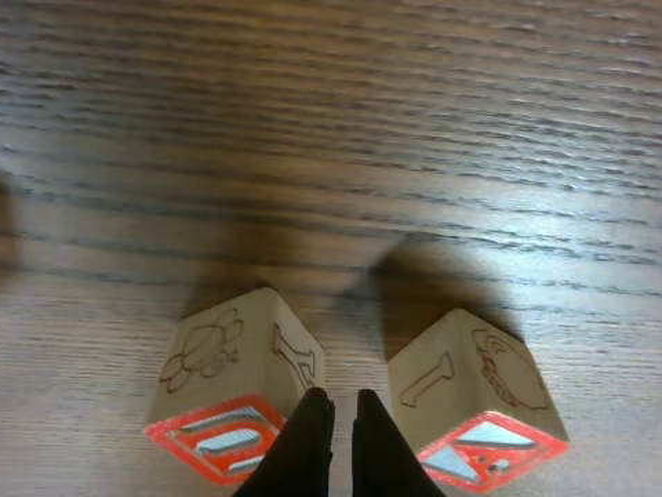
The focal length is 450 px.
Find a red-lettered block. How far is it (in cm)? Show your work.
Location: (243, 365)
Edges: (170, 452), (289, 309)
Span in the image = sqrt((289 - 170)^2 + (452 - 309)^2) = 186 px
Physical span: about 4.1 cm
Distance = focal length * physical span / span in the image = 450 * 4.1 / 186 = 9.9 cm
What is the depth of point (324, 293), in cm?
11.3
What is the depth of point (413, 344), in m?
0.122
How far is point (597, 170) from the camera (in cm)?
9.4
